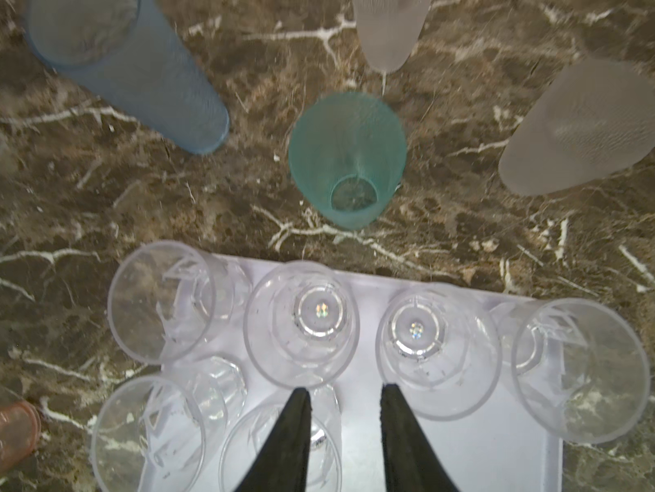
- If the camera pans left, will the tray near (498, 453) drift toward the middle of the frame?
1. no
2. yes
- 1
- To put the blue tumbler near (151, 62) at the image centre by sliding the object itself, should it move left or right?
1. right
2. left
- 1
